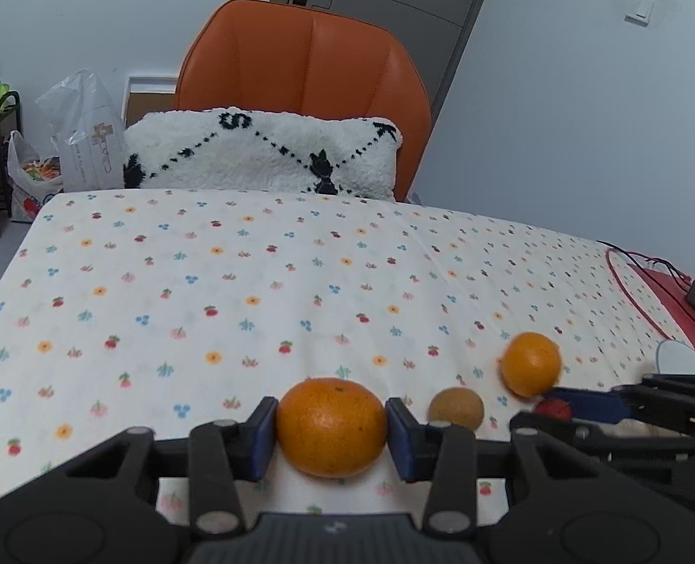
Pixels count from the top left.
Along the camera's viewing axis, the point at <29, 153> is one hundred seventeen centimetres out.
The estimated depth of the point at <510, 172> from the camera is one hundred thirty-seven centimetres.
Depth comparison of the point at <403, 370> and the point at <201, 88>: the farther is the point at <201, 88>.
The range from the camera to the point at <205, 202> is twenty-nine centimetres.
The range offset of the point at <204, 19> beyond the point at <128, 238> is ninety-nine centimetres.
